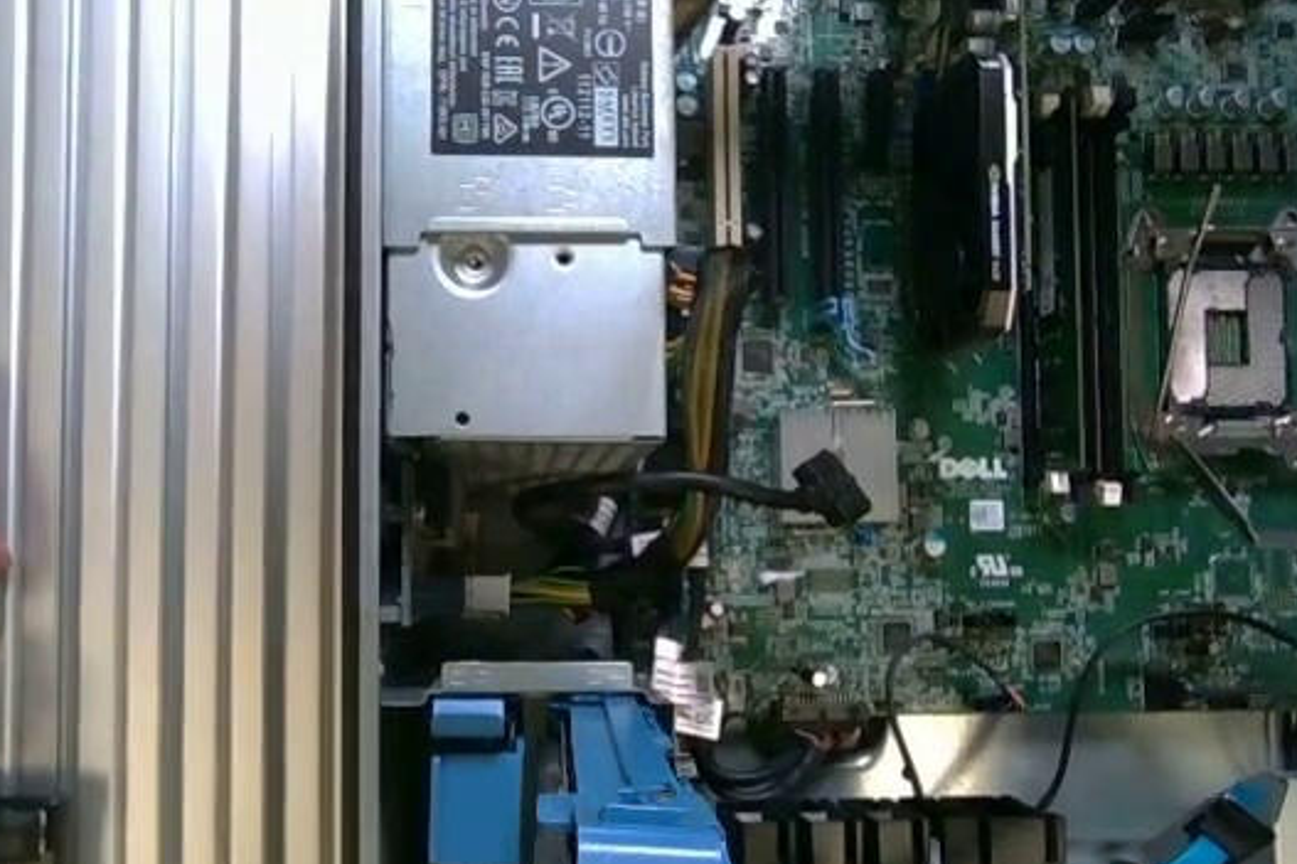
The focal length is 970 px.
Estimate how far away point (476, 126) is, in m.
0.218
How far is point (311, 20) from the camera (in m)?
0.393
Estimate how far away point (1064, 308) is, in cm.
35.1
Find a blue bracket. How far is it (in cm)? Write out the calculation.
Position in the image: (476, 766)
Edge pixels: (432, 782), (521, 784)
Size in pixels = √((521 − 432)² + (784 − 782)²) = 89 px
True size ≈ 2.0 cm
Distance from the camera = focal length × true size ÷ size in pixels = 970 × 2.0 ÷ 89 = 21.8 cm
